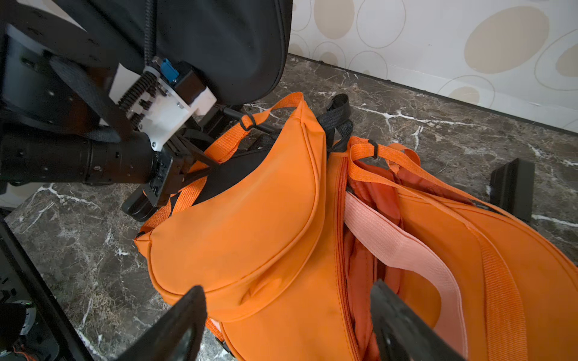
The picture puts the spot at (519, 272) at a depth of 19.2 cm.
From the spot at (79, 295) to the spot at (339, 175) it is 46.7 cm.
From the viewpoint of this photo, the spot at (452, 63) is 42.6 cm away.
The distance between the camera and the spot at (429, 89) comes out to 48.4 cm.
